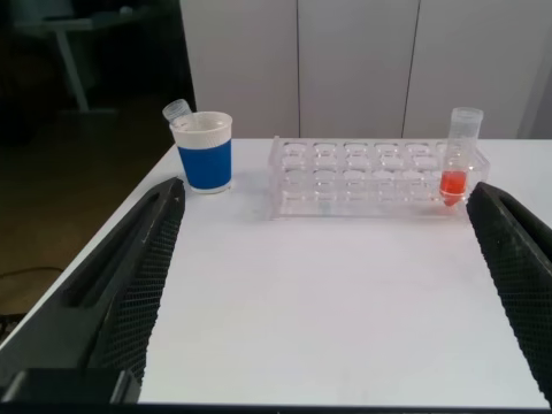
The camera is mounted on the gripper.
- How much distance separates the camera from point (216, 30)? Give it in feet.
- From the viewpoint of this photo, point (216, 30) is 3.7 ft away.
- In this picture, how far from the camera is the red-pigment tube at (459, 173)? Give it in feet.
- The range from the camera to the red-pigment tube at (459, 173) is 1.3 ft.
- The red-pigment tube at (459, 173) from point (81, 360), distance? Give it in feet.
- The 3D distance between the red-pigment tube at (459, 173) and point (81, 360) comes to 1.4 ft.
